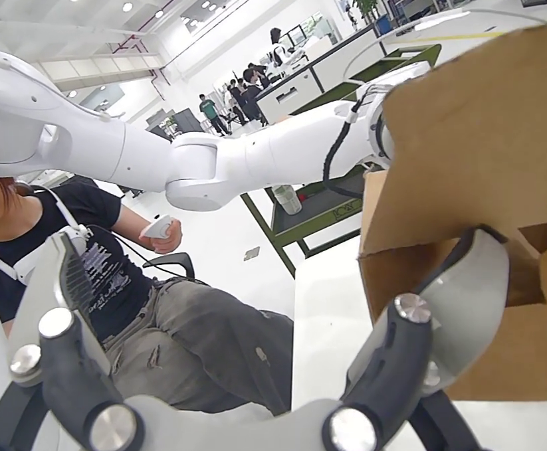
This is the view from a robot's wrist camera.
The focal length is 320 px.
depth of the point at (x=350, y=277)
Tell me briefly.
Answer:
57.5 centimetres.
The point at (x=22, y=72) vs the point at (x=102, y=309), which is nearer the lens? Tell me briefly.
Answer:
the point at (x=22, y=72)
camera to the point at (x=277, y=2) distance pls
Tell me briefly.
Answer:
Estimated at 554.7 centimetres.
